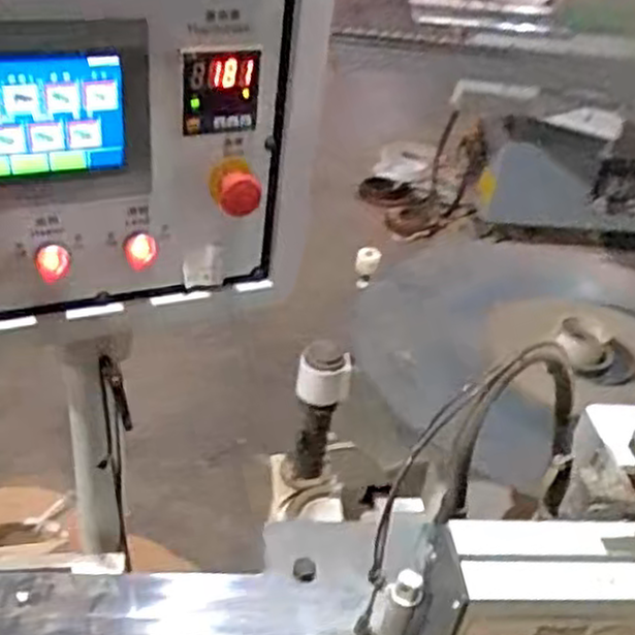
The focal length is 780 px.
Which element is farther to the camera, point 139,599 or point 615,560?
point 139,599

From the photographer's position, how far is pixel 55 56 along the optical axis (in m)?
0.603

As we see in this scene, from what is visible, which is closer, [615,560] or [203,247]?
[615,560]

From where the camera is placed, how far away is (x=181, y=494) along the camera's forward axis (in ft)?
7.326

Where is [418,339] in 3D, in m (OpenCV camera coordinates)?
(0.189, 0.047, 1.487)

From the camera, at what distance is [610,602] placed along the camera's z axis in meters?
0.611

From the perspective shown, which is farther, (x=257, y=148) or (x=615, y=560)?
(x=257, y=148)

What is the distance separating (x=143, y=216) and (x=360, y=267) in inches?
29.27

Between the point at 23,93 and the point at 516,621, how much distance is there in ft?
1.855

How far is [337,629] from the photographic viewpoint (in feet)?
2.615

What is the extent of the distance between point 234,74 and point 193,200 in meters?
0.119

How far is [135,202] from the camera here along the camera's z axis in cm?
69.8

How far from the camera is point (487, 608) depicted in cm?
60.0

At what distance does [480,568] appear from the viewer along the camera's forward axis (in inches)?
24.18

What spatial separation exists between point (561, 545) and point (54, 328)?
1.625 ft

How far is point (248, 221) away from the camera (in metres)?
0.752

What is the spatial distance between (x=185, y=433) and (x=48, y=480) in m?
0.434

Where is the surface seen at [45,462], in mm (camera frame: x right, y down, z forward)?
(-821, 438, 2264)

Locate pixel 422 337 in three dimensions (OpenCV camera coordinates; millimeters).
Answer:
(196, 43, 1486)

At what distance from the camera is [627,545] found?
66.0 centimetres

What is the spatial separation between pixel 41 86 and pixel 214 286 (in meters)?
0.255
